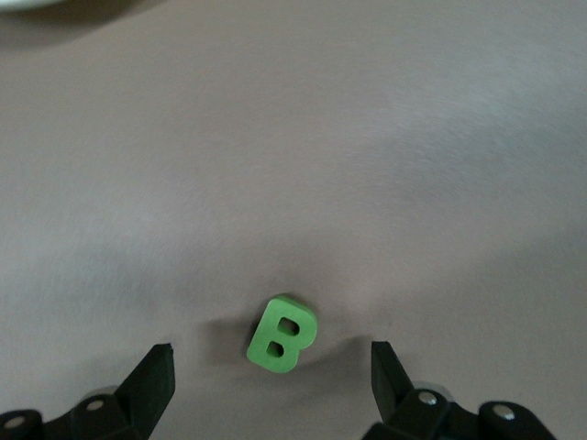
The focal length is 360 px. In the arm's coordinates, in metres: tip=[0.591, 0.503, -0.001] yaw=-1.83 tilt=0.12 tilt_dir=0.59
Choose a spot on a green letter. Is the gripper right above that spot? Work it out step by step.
Green letter: pixel (288, 325)
Where the gripper would land: (272, 350)
Offset right in the image: about 0.008 m
Offset up in the image: about 0.012 m
Image right, in the arm's axes = (cos(yaw), sin(yaw)) = (cos(-1.83), sin(-1.83)) = (-0.256, -0.967)
Image up, in the arm's axes = (-sin(yaw), cos(yaw)) = (0.967, -0.256)
Move = offset right * image right + offset up * image up = 0.008 * (-0.256, -0.967) + 0.012 * (0.967, -0.256) = (0.010, -0.011) m
Goal = tip + move = (0.591, 0.503) + (0.010, -0.011) = (0.601, 0.492) m
Distance to move = sqrt(0.010^2 + (-0.011)^2) = 0.015 m
Lined up (within 0.02 m)? 0.015 < 0.02, so yes
